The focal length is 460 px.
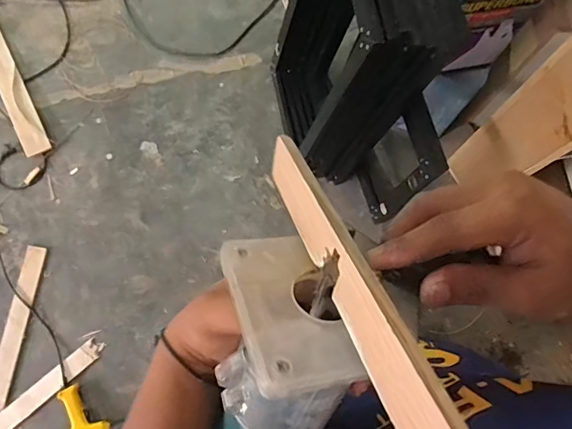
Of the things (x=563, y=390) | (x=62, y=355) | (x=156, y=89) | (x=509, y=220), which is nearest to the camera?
(x=509, y=220)

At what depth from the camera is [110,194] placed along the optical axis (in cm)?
139.6

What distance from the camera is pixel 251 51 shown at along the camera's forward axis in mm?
1576

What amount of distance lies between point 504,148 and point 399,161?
0.334 metres

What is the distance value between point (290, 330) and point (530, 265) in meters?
0.122

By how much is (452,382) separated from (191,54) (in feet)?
4.868

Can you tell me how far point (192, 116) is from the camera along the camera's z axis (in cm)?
149.9

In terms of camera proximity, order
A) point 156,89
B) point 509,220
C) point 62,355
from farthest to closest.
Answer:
point 156,89
point 62,355
point 509,220

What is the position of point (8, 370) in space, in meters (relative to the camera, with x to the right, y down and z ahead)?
(-0.806, 0.458, 1.311)

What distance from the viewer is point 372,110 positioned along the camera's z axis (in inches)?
41.26

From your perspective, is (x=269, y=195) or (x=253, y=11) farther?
(x=253, y=11)

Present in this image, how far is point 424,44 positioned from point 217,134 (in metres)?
0.809

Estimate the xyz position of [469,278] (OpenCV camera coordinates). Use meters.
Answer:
(0.092, 0.033, 0.228)

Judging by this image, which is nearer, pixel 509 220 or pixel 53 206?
pixel 509 220

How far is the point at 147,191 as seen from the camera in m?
1.407

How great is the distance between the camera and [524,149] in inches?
43.79

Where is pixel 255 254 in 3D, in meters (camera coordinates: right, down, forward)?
(-0.016, 0.022, 0.243)

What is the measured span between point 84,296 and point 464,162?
119.2 cm

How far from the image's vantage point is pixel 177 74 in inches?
60.02

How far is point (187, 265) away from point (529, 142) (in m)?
1.001

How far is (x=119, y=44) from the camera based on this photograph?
5.122 ft

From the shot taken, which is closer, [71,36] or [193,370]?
[193,370]

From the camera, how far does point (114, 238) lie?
1397 mm
